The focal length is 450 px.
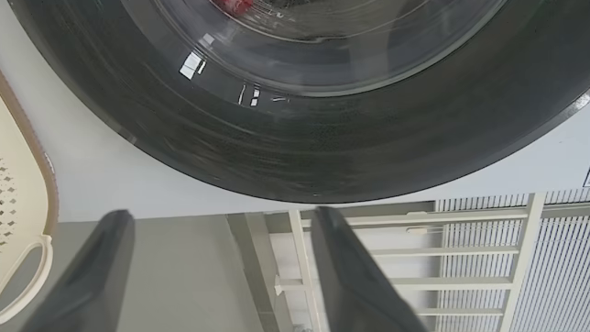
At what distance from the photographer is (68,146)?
1.573 feet

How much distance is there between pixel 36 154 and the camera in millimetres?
465

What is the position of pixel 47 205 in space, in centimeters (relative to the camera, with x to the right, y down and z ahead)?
(-28.3, 4.6, 47.3)

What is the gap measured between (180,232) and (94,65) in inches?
37.56

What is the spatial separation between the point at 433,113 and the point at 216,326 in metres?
1.28

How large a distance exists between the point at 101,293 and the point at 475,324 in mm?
2225

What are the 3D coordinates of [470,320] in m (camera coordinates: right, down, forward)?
(0.748, 0.669, 2.012)

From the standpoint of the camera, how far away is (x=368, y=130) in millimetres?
411

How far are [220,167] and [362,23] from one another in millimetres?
186

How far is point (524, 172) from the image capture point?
0.48 meters

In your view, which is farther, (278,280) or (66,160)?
(278,280)

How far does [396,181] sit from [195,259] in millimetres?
1040

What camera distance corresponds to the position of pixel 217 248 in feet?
5.14

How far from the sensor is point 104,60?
1.200 ft

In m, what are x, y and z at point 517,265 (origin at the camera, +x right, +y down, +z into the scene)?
(0.787, 0.359, 1.701)

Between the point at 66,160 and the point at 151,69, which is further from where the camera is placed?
the point at 66,160

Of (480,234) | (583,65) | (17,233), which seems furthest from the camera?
(480,234)

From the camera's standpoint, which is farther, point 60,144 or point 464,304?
point 464,304

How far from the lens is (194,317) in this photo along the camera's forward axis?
50.63 inches

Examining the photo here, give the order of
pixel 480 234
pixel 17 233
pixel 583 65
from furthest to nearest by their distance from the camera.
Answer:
pixel 480 234 → pixel 17 233 → pixel 583 65

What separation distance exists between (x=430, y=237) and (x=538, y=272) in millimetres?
435

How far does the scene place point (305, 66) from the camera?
0.42 m

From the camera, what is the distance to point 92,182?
1.681 ft
